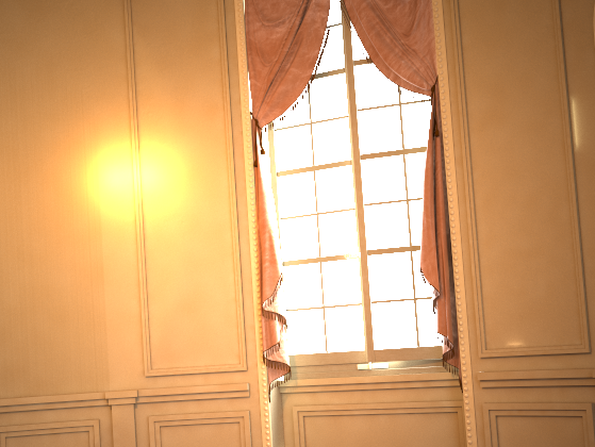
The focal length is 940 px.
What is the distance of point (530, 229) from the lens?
5.35 metres

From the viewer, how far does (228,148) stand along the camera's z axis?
637 cm

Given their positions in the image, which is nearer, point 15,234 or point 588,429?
point 588,429

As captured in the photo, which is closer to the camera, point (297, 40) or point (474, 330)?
point (474, 330)

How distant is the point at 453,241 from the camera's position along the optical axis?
5673 millimetres

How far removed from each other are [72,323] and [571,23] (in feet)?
11.8

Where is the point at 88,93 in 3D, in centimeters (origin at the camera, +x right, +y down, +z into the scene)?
(-143, -89, 650)

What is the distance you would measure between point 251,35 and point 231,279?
1649mm

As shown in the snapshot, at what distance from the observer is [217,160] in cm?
639

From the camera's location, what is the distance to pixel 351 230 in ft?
20.6

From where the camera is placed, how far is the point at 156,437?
6.19 meters

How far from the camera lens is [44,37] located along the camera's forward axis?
257 inches

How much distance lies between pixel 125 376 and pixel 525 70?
3.18 m

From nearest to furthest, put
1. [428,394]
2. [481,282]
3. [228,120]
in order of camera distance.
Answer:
[481,282] < [428,394] < [228,120]

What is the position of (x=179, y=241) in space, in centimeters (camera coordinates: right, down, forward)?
(-80, 12, 636)

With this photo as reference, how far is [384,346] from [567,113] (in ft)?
5.99

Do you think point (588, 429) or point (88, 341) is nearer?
point (588, 429)

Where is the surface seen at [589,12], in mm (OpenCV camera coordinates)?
(1536, -1110, 5134)

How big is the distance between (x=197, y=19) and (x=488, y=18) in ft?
6.62

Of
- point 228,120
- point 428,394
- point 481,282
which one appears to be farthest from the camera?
point 228,120

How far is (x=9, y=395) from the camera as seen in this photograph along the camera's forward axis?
612 cm

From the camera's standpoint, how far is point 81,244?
635cm

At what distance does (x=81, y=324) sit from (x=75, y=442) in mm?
790
